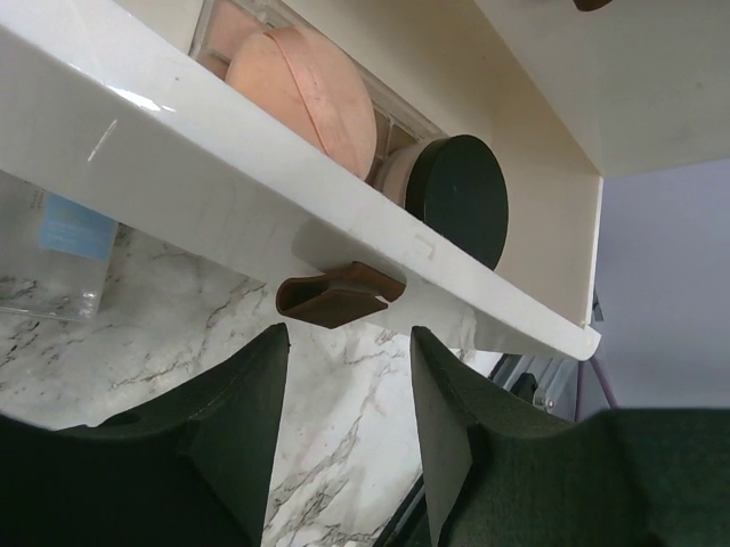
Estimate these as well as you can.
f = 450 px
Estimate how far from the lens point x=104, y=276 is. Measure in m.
0.172m.
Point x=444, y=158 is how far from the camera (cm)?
16.9cm.
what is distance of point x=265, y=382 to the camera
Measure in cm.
11.5cm.
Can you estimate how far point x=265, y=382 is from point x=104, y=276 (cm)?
9.9cm.
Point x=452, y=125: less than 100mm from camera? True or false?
False.
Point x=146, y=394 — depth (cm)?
20.8cm.
